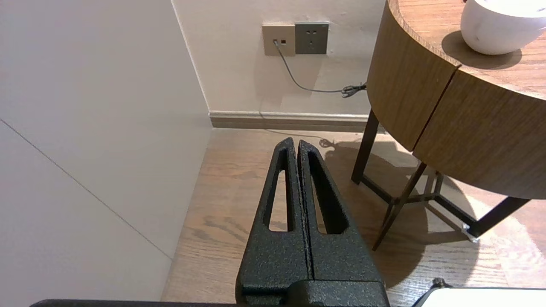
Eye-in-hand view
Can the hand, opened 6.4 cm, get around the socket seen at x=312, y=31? nope
